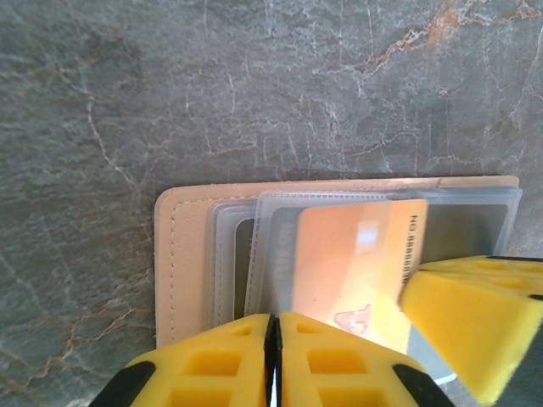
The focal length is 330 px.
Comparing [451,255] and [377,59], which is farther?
[451,255]

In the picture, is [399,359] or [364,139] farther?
[364,139]

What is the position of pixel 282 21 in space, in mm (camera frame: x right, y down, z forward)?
(4, -43, 79)

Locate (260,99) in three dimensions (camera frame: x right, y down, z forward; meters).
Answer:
(-0.002, -0.026, 0.082)

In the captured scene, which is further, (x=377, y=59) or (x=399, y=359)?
(x=377, y=59)

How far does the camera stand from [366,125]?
101 mm

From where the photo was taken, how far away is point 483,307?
97mm

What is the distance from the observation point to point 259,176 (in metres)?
0.088

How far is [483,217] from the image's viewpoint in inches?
5.56

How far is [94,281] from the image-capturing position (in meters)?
0.075

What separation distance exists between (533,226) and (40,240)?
0.747ft

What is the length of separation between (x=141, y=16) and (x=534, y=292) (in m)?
0.122

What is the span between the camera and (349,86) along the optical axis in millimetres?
94

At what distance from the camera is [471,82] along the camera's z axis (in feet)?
0.396

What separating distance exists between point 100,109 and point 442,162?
0.116 m

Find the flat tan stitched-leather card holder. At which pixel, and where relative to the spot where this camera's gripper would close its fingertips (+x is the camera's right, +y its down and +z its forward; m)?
(182, 254), offset (-0.022, -0.022, -0.013)

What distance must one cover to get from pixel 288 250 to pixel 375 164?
1.65 inches

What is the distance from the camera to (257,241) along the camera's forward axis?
89mm
